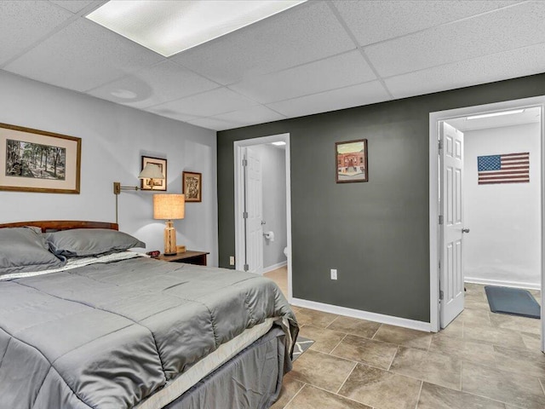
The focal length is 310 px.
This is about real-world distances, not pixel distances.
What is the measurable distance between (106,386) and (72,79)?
2585 millimetres

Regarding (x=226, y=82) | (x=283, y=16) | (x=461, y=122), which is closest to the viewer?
(x=283, y=16)

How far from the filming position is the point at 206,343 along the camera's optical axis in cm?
148

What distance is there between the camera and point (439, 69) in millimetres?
2471

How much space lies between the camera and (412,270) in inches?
124

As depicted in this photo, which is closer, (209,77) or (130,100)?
(209,77)

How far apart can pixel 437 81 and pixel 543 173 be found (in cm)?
118

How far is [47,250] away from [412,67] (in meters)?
3.19

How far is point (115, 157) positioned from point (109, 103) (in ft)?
1.82

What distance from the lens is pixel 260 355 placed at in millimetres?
1929

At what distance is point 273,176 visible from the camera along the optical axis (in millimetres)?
6113

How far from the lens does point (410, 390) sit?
210 cm

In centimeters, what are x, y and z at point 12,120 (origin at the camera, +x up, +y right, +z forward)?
(69, -214, 252)

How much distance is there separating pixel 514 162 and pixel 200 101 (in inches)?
181

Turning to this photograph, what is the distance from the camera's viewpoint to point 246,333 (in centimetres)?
185

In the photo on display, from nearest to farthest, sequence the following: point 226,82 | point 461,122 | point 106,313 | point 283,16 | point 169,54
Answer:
point 106,313 → point 283,16 → point 169,54 → point 226,82 → point 461,122

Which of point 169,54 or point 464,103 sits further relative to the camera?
point 464,103

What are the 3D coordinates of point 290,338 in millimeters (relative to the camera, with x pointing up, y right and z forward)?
(-1027, 140, 2344)

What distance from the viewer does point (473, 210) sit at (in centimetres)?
489

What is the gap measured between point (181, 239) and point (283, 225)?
9.47 ft

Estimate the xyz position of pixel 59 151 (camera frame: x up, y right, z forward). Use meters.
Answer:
(0.48, -1.94, 2.79)

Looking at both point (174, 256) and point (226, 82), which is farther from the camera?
point (174, 256)

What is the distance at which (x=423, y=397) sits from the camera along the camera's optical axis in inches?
79.6
